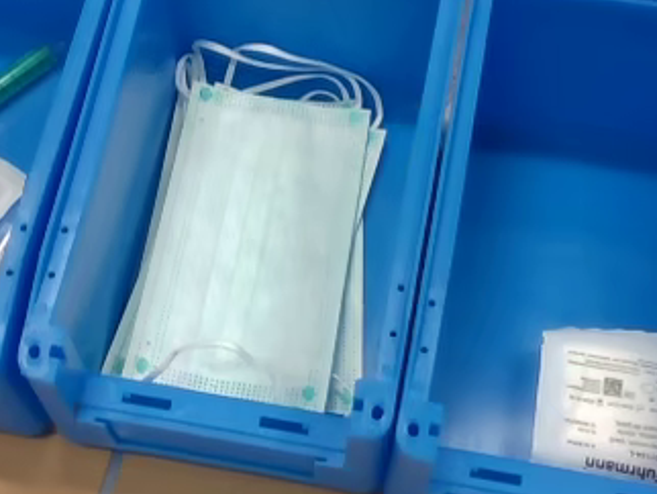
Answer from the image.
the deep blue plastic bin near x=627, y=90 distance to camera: 61 cm
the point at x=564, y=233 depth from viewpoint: 64 cm
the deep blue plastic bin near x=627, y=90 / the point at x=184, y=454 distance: 27 cm
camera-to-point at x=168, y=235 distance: 62 cm
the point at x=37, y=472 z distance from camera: 58 cm
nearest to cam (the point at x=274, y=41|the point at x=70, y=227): The point at x=70, y=227
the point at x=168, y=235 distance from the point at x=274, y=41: 12 cm
